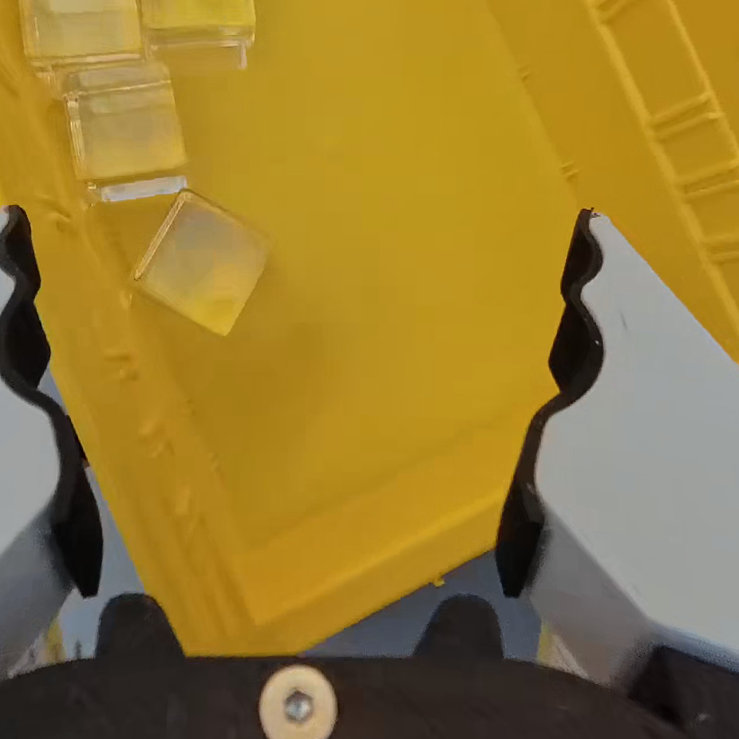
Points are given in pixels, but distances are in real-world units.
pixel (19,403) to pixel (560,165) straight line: 25 cm
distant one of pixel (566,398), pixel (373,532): pixel (373,532)
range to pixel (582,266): 12 cm
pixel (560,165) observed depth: 27 cm
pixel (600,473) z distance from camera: 8 cm
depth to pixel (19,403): 8 cm
